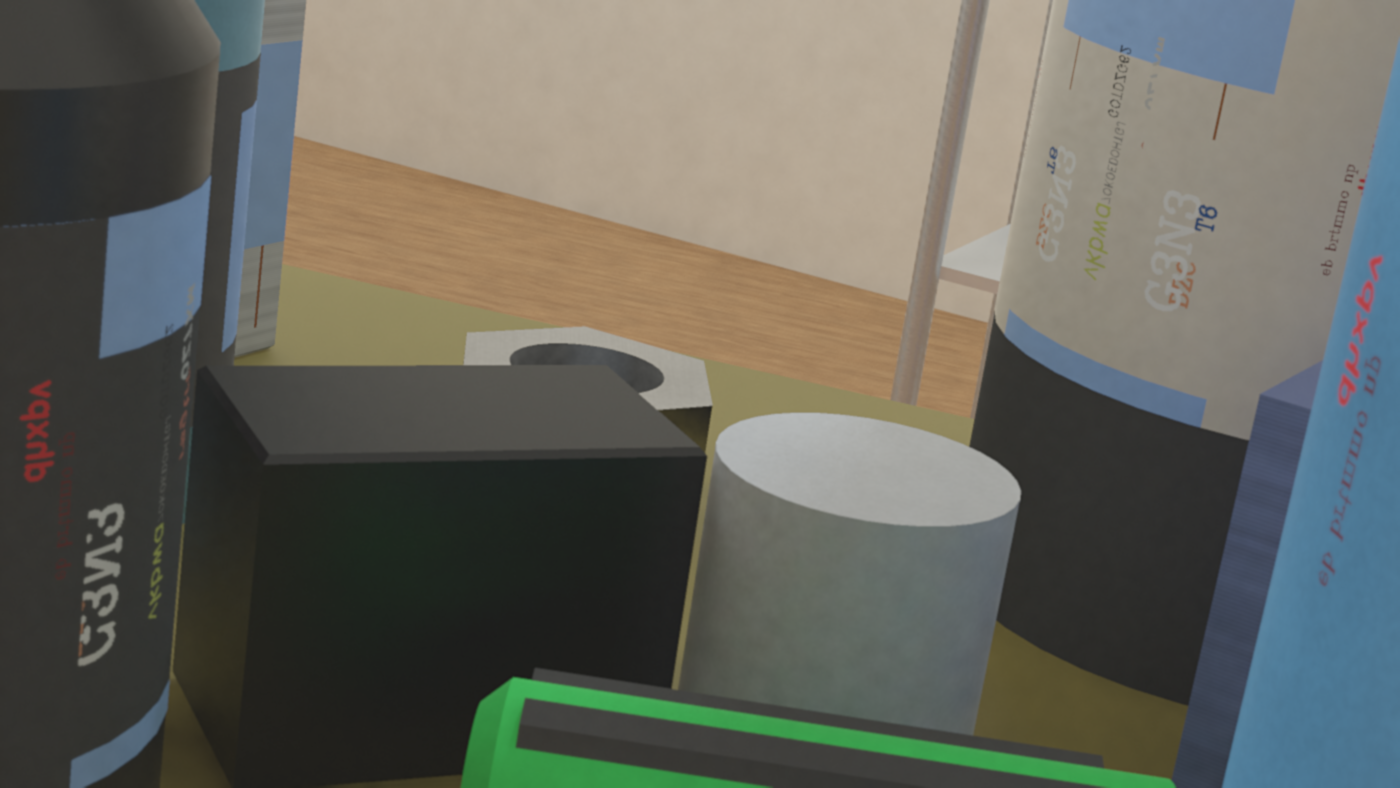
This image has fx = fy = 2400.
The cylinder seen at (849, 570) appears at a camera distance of 27 cm.
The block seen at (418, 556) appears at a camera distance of 27 cm.
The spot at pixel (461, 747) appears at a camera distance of 28 cm.
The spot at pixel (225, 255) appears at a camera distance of 34 cm.
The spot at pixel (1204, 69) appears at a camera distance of 32 cm.
